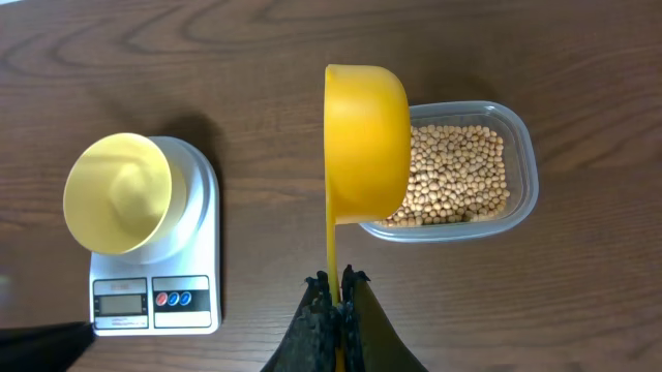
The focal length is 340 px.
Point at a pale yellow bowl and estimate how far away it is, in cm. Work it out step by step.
Pixel: (117, 191)
Edge pixels: (117, 133), (117, 253)
Apparent size = 253 - 133 = 120 px
True size ≈ 11.7 cm
Depth = focal length · true size / apparent size = 340 · 11.7 / 120 = 33.1 cm
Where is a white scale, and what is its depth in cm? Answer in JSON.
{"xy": [202, 196], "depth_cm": 35.8}
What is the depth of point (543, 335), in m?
0.31
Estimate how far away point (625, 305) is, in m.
0.31
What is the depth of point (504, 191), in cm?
30.4
